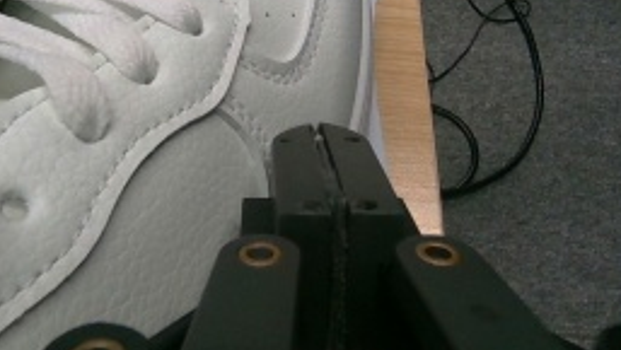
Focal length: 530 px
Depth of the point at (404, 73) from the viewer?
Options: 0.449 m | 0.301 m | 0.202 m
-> 0.202 m
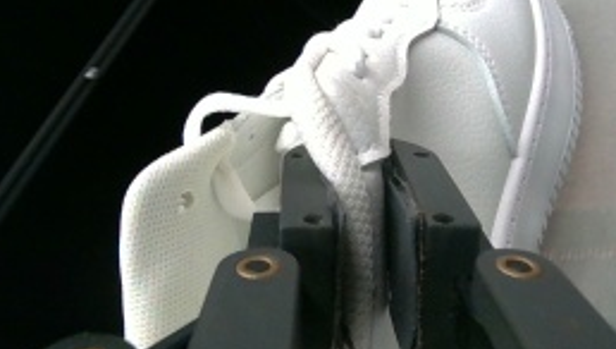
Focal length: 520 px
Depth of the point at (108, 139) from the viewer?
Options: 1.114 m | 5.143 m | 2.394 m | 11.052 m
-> 1.114 m
